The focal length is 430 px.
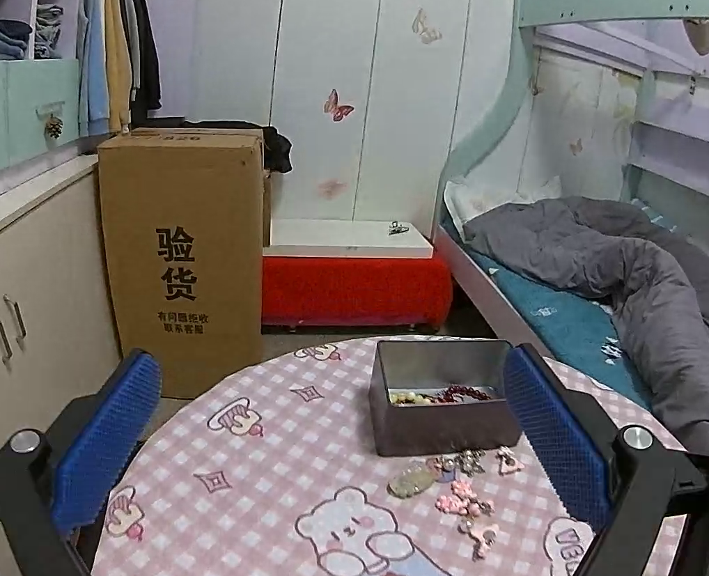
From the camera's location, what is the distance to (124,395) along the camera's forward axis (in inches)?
3.61

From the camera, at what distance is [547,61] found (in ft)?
5.46

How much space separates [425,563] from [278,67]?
5.542 ft

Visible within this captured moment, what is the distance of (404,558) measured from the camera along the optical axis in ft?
0.91

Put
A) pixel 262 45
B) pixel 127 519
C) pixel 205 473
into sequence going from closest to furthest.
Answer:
pixel 127 519 → pixel 205 473 → pixel 262 45

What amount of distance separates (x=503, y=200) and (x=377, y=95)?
2.409 ft

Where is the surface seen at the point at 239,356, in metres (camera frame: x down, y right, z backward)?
(0.219, -0.353, -1.293)

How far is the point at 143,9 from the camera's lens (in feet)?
3.71

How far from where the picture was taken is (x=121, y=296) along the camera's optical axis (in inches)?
44.33

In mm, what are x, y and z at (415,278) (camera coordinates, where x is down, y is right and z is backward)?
(-33, 236, -1662)

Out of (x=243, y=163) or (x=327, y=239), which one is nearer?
(x=243, y=163)

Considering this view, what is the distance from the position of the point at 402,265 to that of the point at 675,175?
145.7 cm

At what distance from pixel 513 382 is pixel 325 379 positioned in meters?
0.36

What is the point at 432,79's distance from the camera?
5.396ft

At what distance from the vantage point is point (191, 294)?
1158 mm

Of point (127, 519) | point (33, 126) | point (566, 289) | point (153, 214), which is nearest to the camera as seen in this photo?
point (127, 519)

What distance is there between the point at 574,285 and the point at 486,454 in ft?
3.65

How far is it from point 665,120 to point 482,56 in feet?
3.53

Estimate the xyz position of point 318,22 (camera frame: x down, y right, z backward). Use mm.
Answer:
(-1040, -134, -1463)

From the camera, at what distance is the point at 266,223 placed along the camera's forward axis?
146.4cm

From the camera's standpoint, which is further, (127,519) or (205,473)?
(205,473)

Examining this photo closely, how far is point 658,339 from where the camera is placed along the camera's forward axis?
0.83 meters

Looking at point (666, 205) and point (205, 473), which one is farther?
point (666, 205)
